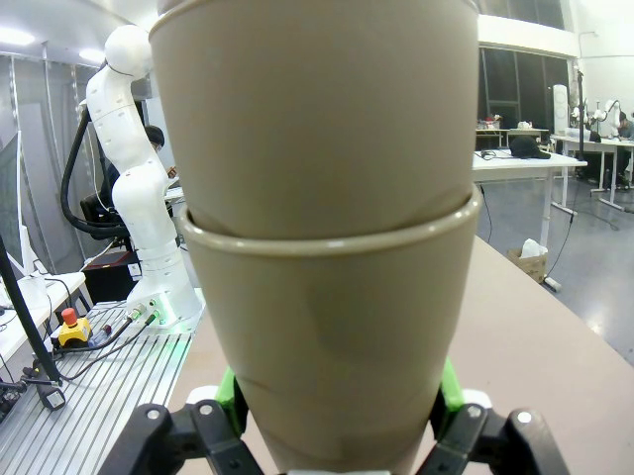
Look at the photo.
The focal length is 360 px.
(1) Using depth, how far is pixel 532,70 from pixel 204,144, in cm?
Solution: Approximately 766.9 cm
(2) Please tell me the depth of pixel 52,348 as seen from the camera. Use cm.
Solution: Approximately 73.8 cm
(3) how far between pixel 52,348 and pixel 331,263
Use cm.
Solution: Approximately 101.1 cm
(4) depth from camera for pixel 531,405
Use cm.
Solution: Approximately 32.1 cm
